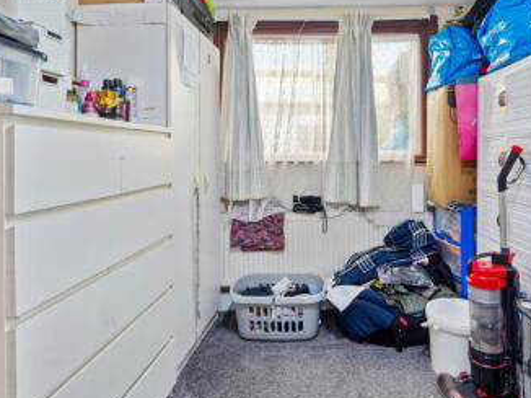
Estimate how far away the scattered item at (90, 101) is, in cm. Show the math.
Endpoints: (88, 89), (91, 114)
Actual size: about 9.1 cm
Size in pixels = sqrt((91 - 88)^2 + (114 - 89)^2) = 25 px
Focal length: about 320 px
Distance = focal length * actual size / size in pixels = 320 * 9.1 / 25 = 116.5 cm
